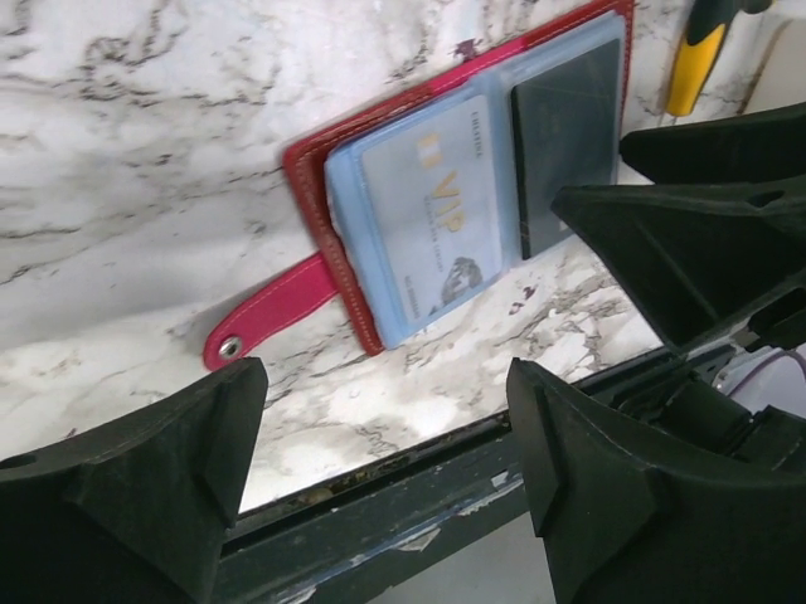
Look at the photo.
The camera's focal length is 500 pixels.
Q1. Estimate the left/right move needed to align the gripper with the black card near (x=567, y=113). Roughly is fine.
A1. Something like 7 centimeters right.

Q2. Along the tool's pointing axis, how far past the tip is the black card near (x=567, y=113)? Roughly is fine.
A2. The black card near (x=567, y=113): 11 centimeters.

